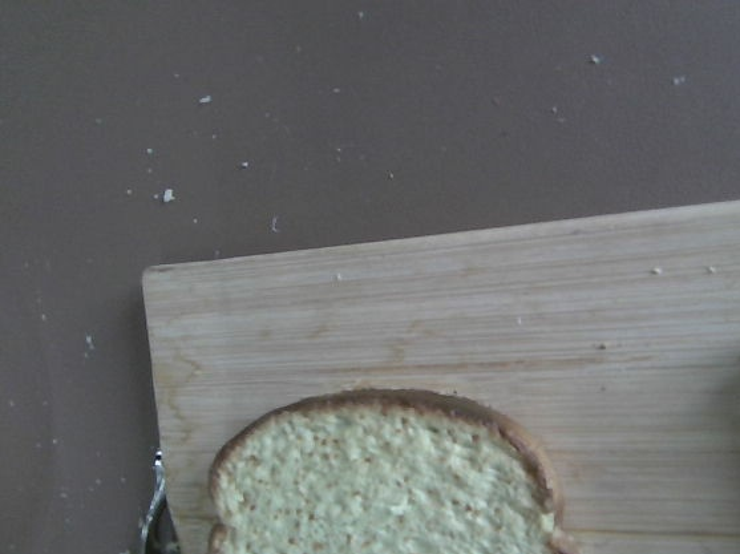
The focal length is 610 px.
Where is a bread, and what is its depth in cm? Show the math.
Location: (385, 512)
Edge pixels: (218, 514), (562, 514)
Apparent size = 562 - 218 = 344 px
Real size ≈ 10.0 cm
Distance from the camera = focal length * real size / apparent size = 610 * 10.0 / 344 = 17.7 cm
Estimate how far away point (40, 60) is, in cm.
23.6
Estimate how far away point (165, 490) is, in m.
0.219
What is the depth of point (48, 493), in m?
0.249
